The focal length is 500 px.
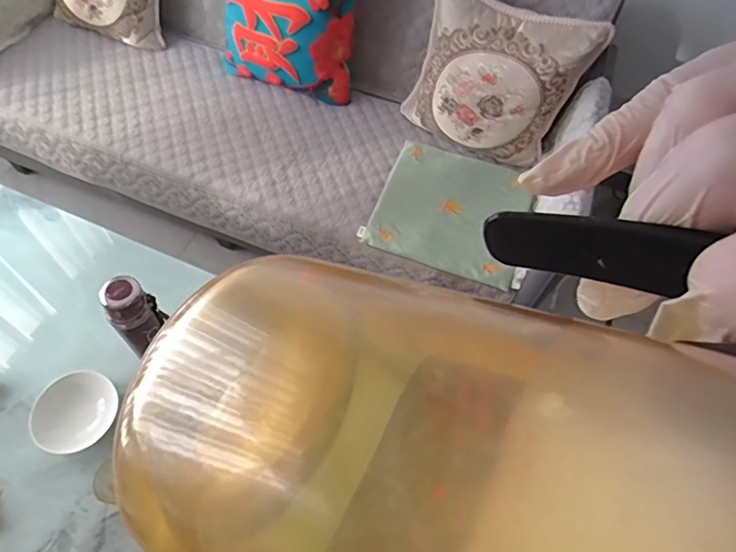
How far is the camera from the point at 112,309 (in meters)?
0.85

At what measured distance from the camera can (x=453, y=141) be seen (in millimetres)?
1526

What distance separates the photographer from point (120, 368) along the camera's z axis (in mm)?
1080

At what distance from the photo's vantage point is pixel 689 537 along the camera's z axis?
0.09 metres

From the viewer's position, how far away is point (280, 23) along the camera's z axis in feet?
4.62

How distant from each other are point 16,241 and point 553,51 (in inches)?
95.18

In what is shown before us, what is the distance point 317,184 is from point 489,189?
0.49 metres

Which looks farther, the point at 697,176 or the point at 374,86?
the point at 374,86

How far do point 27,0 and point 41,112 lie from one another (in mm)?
542

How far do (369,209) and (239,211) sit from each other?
0.39 metres

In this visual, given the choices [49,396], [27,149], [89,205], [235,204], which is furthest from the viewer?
[89,205]

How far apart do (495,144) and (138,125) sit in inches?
42.89

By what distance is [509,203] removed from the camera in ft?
4.87

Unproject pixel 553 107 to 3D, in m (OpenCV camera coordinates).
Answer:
(0.503, -0.460, 1.377)

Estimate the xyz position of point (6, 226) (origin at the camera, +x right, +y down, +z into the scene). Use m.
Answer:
(-1.664, -0.230, 2.209)

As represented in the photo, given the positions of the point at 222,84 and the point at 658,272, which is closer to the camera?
the point at 658,272

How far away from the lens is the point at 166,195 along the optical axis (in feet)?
5.01

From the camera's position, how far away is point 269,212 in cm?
141.1

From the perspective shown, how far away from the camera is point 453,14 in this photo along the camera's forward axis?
1.37 m

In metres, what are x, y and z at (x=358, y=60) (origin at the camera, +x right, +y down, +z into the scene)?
(-0.031, -0.690, 1.573)

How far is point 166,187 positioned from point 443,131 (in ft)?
2.82

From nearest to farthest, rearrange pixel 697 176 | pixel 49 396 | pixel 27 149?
pixel 697 176 < pixel 49 396 < pixel 27 149
